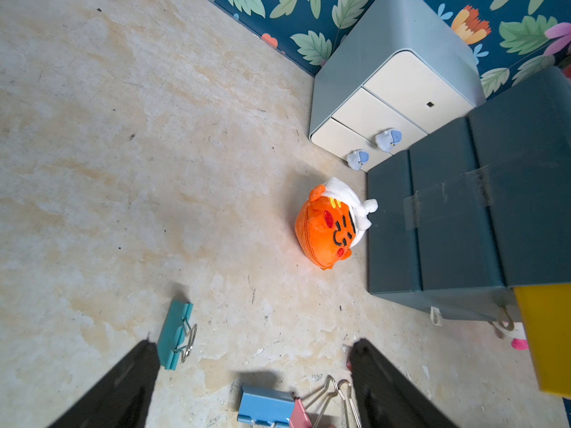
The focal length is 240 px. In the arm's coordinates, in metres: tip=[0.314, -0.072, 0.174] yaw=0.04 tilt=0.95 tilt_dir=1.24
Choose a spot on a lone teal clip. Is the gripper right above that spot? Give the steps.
Lone teal clip: pixel (174, 335)
Where the gripper would land: (186, 335)
Gap right in the picture ≈ -0.010 m
Gap up in the picture ≈ -0.001 m
Picture right, in the arm's axes = (cos(yaw), sin(yaw)) = (cos(0.04), sin(0.04)) = (0.999, 0.040)
Picture up, in the arm's axes = (-sin(yaw), cos(yaw)) = (-0.040, 0.999)
Move = gap right × picture right + gap up × picture up = -0.010 × (0.999, 0.040) + (-0.001) × (-0.040, 0.999) = (-0.010, -0.001) m
Target = tip + move = (0.314, -0.072) + (-0.010, -0.001) = (0.304, -0.073) m
Distance to move = √((-0.010)² + (-0.001)²) = 0.010 m
Lined up (within 0.02 m)? 0.010 < 0.02, so yes
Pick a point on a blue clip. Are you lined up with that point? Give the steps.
Blue clip: pixel (266, 406)
Where the gripper would land: (186, 335)
Gap right in the picture ≈ 0.079 m
Gap up in the picture ≈ -0.059 m
Picture right, in the arm's axes = (cos(yaw), sin(yaw)) = (cos(0.04), sin(0.04)) = (0.999, 0.040)
Picture up, in the arm's axes = (-sin(yaw), cos(yaw)) = (-0.040, 0.999)
Move = gap right × picture right + gap up × picture up = 0.079 × (0.999, 0.040) + (-0.059) × (-0.040, 0.999) = (0.081, -0.056) m
Target = tip + move = (0.314, -0.072) + (0.081, -0.056) = (0.395, -0.128) m
Distance to move = √(0.081² + (-0.056)²) = 0.098 m
Lined up (within 0.02 m)? 0.098 ≥ 0.02, so no
